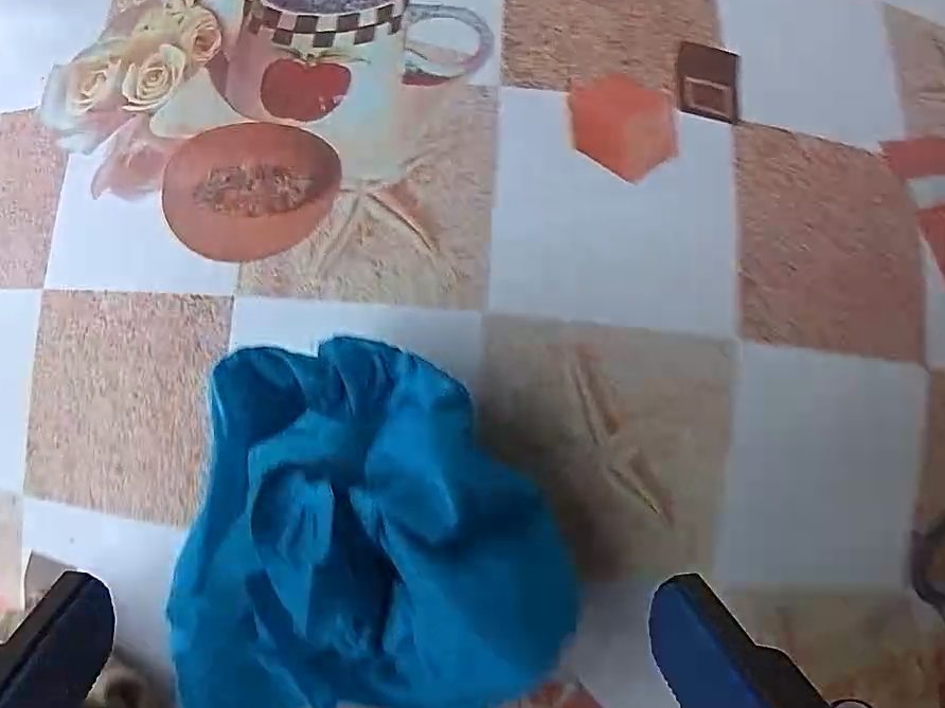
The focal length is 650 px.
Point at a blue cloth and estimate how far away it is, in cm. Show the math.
Pixel: (363, 557)
Endpoints: (189, 531), (559, 534)
Size in the image = √((559 - 189)² + (534 - 531)²) = 370 px
Physical size ≈ 7.3 cm
Depth = focal length × physical size / size in the image = 650 × 7.3 / 370 = 12.8 cm
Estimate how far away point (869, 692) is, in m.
0.14
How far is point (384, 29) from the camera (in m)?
0.17
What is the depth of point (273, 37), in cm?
17.1
